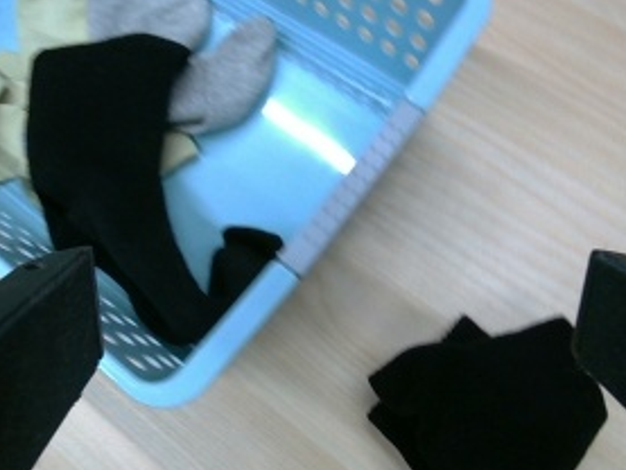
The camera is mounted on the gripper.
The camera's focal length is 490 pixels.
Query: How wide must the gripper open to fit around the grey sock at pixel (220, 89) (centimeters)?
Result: 4.2 centimeters
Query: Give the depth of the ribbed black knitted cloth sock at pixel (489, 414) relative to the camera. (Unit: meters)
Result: 0.217 meters
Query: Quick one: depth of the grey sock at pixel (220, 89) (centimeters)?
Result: 26.8 centimeters
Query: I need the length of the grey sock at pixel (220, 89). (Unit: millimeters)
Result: 76 millimeters
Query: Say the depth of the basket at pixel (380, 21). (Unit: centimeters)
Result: 25.1 centimeters
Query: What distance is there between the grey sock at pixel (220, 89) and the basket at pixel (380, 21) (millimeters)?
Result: 91 millimeters
